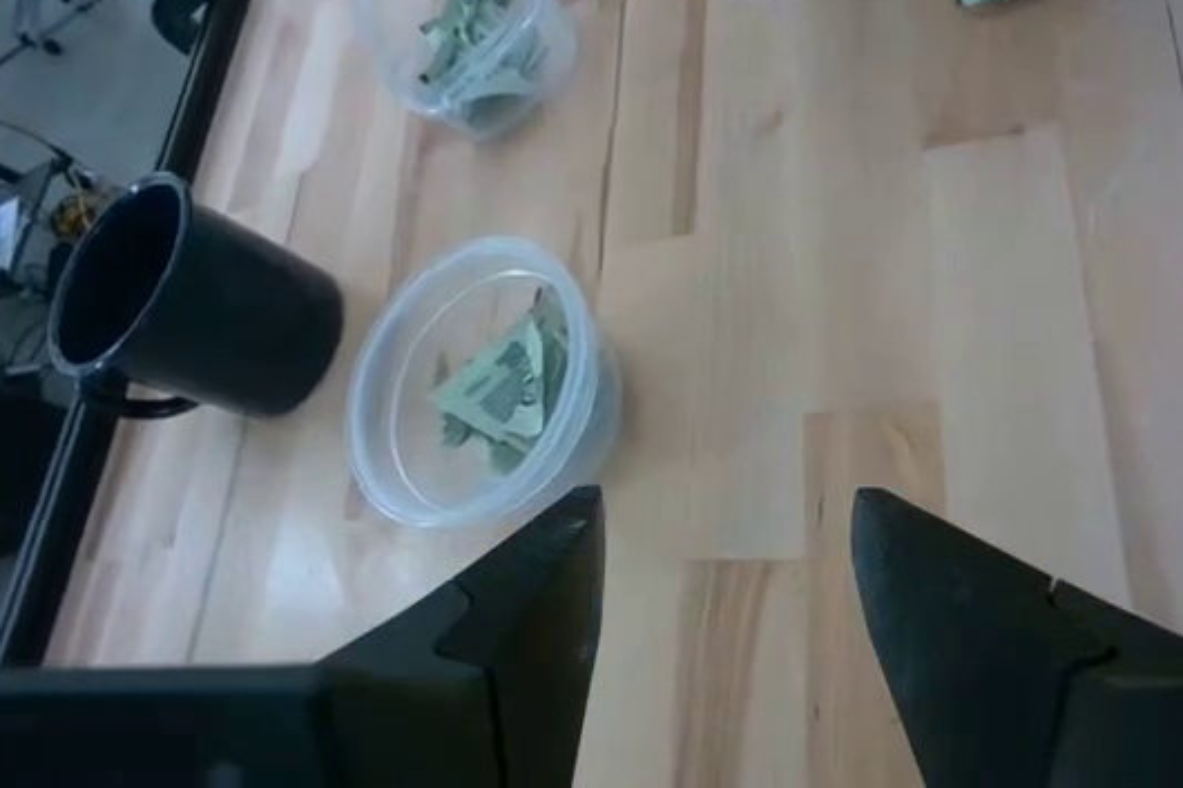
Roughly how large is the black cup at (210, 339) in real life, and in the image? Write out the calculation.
Actual size ≈ 12.6 cm
Opposite edges: (75, 252), (302, 398)
Size in pixels = √((302 − 75)² + (398 − 252)²) = 270 px
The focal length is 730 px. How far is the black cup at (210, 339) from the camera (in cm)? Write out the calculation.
Distance from the camera = focal length × actual size / size in pixels = 730 × 12.6 / 270 = 34.1 cm
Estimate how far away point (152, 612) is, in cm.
37.6
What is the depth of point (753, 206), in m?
0.28
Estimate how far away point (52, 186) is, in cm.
279.9
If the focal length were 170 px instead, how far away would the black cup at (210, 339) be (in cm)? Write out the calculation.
Distance from the camera = focal length × actual size / size in pixels = 170 × 12.6 / 270 = 7.9 cm
